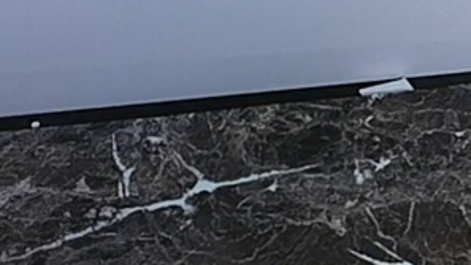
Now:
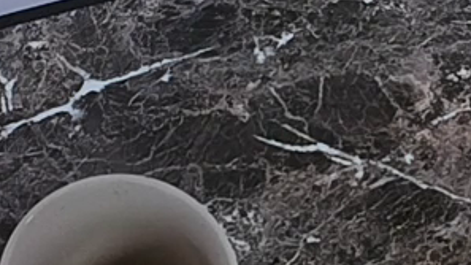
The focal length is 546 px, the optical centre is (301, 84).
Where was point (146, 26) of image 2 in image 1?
[258, 137]
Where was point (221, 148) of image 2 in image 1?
[317, 257]
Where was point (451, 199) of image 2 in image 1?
out of view
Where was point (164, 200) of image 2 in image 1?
out of view
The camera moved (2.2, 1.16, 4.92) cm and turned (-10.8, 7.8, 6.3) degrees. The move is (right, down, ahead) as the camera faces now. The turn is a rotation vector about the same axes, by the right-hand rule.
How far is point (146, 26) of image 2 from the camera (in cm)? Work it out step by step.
Match in image 1: (258, 137)
Lens distortion: too large to triangulate
Estimated depth ≈ 43.7 cm
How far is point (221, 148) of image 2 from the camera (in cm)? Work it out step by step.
Match in image 1: (317, 257)
Lens distortion: too large to triangulate
Estimated depth ≈ 38.1 cm
